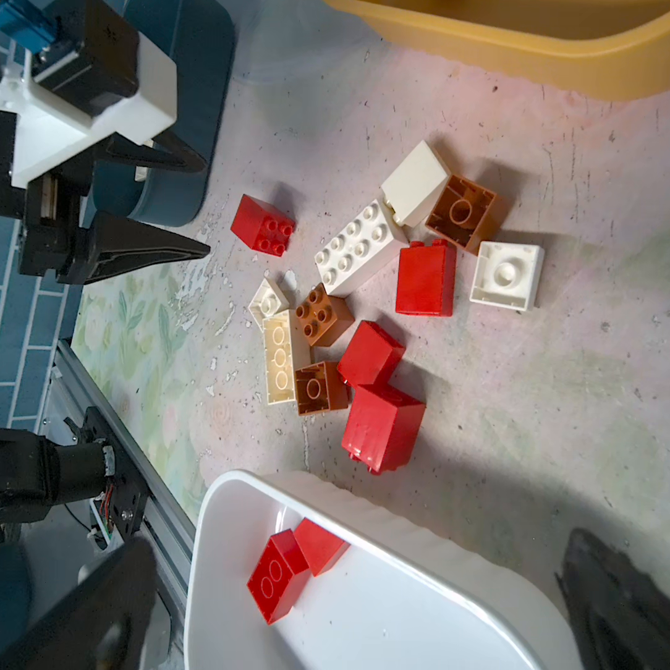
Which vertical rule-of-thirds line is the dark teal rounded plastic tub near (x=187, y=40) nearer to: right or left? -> left
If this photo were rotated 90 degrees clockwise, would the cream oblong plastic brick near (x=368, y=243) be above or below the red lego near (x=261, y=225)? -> below
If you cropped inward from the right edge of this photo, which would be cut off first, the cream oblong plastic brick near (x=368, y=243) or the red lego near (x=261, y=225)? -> the cream oblong plastic brick
